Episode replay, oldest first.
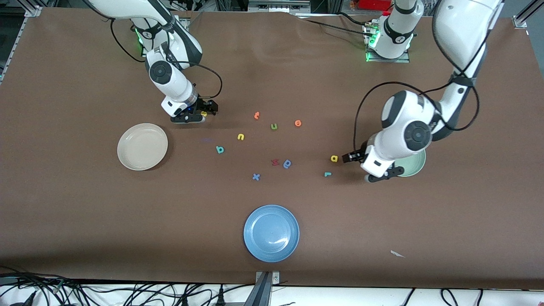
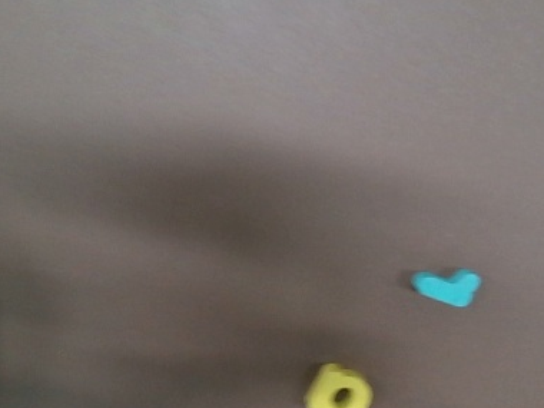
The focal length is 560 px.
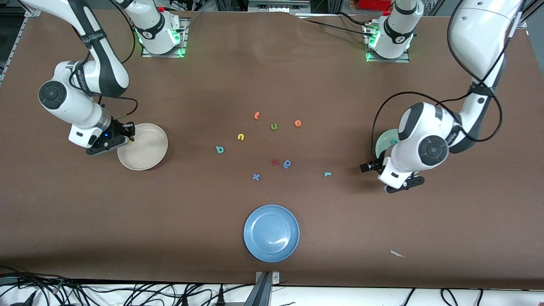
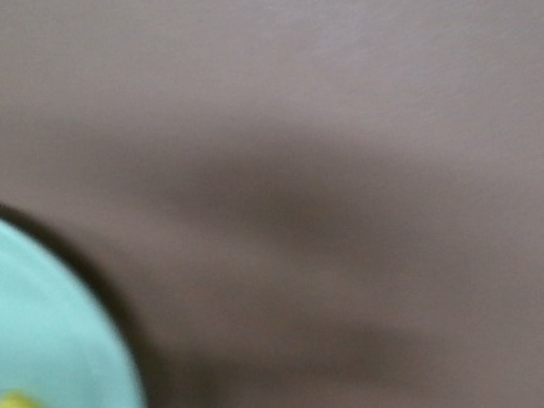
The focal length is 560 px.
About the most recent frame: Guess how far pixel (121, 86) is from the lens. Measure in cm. 22.2
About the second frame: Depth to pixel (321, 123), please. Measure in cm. 22.7
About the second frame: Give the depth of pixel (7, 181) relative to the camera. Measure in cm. 22.4
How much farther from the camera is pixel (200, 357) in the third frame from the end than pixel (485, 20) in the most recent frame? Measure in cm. 3.5
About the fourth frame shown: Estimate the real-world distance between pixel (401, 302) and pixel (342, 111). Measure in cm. 8.4
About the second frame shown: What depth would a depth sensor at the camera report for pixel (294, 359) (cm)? 24.8
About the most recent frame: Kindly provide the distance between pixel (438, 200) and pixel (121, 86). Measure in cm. 13.4
